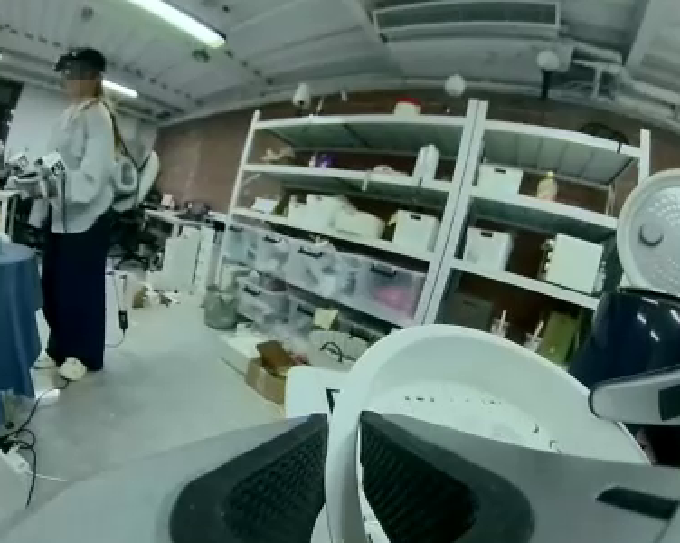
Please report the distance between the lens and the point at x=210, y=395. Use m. roughly 1.311 metres
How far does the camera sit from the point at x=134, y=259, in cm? roughly 311.8 centimetres
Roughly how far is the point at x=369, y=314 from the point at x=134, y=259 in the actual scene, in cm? roughly 326.9 centimetres
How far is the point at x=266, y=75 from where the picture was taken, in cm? roughly 309.7 centimetres
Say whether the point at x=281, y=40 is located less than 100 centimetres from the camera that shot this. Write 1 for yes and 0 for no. 0
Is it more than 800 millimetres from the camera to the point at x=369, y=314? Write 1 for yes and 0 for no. 1
